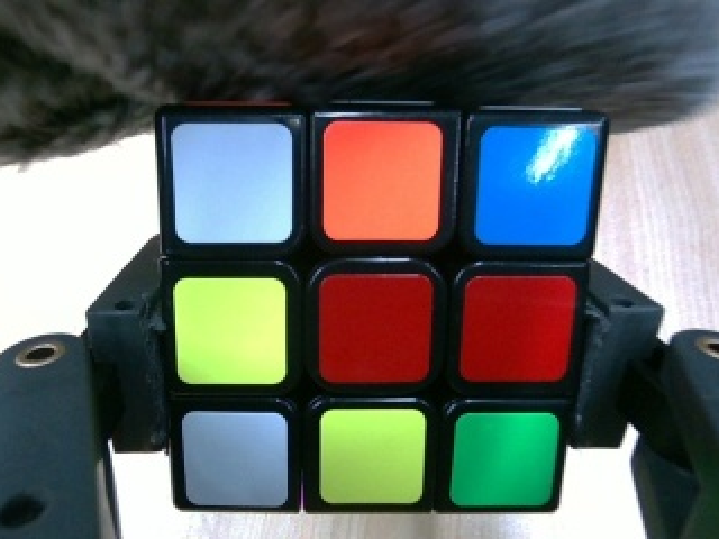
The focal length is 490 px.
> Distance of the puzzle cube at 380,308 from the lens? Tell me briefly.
The puzzle cube at 380,308 is at a depth of 7.4 centimetres.
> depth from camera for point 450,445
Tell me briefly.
In camera coordinates, point 450,445 has a depth of 7.9 centimetres.
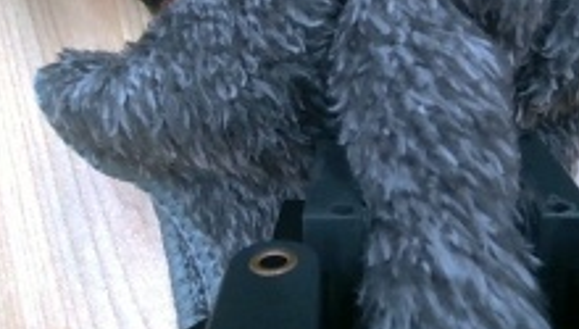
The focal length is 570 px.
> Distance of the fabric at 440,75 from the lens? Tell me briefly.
The fabric at 440,75 is at a depth of 7.4 centimetres.
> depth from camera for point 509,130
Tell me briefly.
In camera coordinates, point 509,130 has a depth of 7.4 centimetres.
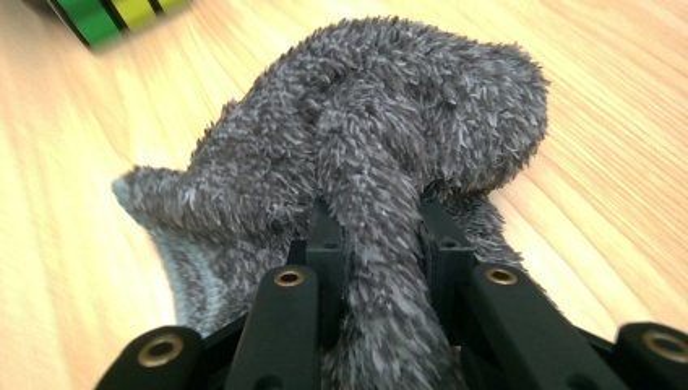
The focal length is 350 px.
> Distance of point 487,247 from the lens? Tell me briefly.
Point 487,247 is at a depth of 9.7 centimetres.
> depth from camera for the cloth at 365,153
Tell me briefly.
In camera coordinates, the cloth at 365,153 has a depth of 8.6 centimetres.
